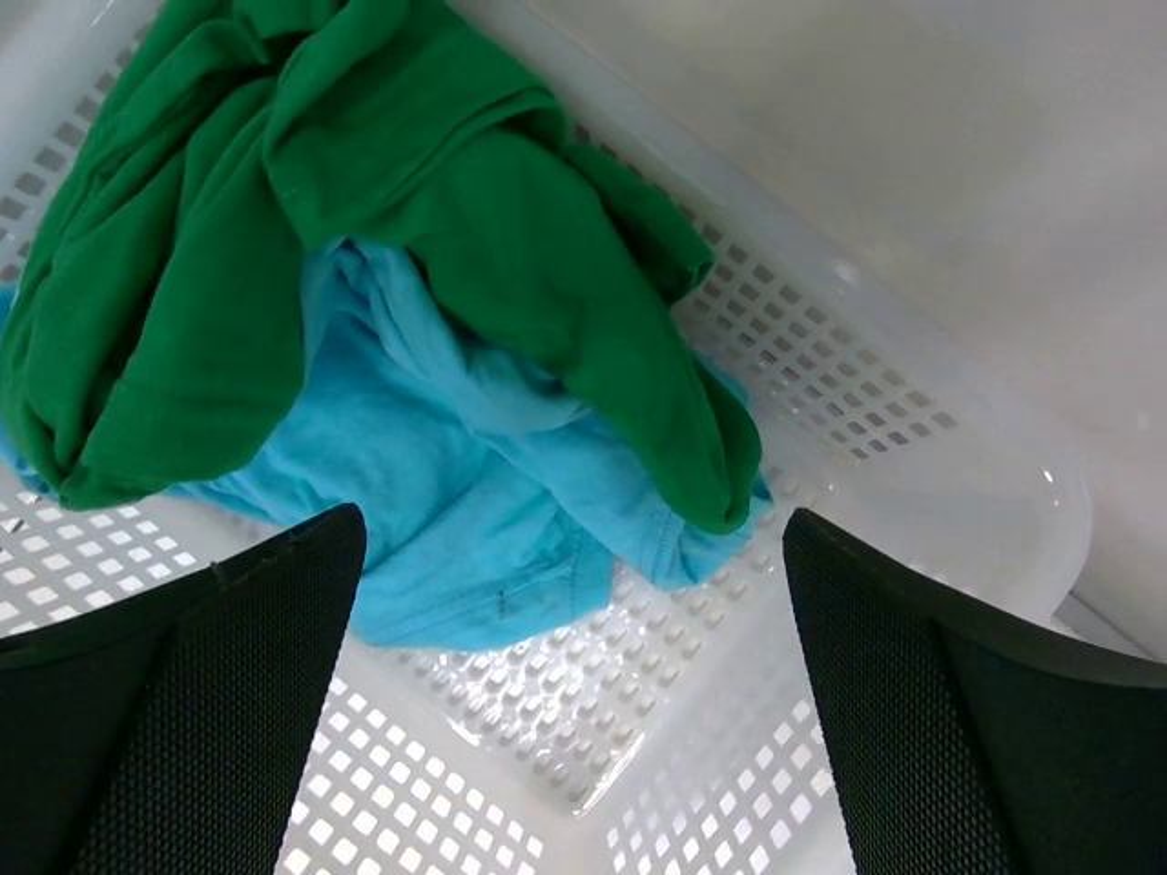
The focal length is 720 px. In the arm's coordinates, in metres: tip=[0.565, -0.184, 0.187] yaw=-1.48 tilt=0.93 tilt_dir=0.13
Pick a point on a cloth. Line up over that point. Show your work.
Cloth: pixel (268, 128)
Spot straight below the gripper: (603, 501)
Gap right in the picture ≈ -0.068 m
Gap up in the picture ≈ 0.087 m
Picture right, in the arm's axes = (cos(yaw), sin(yaw)) = (cos(-1.48), sin(-1.48)) = (0.091, -0.996)
Picture up, in the arm's axes = (-sin(yaw), cos(yaw)) = (0.996, 0.091)
Move = gap right · picture right + gap up · picture up = -0.068 · (0.091, -0.996) + 0.087 · (0.996, 0.091) = (0.080, 0.076) m
New position = tip + move = (0.565, -0.184) + (0.080, 0.076) = (0.645, -0.108) m
Length of the move = √(0.080² + 0.076²) = 0.110 m
Lined up before moving (within 0.02 m)? 0.110 ≥ 0.02, so no
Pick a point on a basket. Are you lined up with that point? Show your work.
Basket: pixel (642, 739)
Spot straight below the gripper: (603, 501)
Gap right in the picture ≈ 0.016 m
Gap up in the picture ≈ -0.104 m
Picture right, in the arm's axes = (cos(yaw), sin(yaw)) = (cos(-1.48), sin(-1.48)) = (0.091, -0.996)
Picture up, in the arm's axes = (-sin(yaw), cos(yaw)) = (0.996, 0.091)
Move = gap right · picture right + gap up · picture up = 0.016 · (0.091, -0.996) + (-0.104) · (0.996, 0.091) = (-0.102, -0.025) m
New position = tip + move = (0.565, -0.184) + (-0.102, -0.025) = (0.463, -0.209) m
Length of the move = √((-0.102)² + (-0.025)²) = 0.105 m
Lined up (within 0.02 m)? 0.105 ≥ 0.02, so no
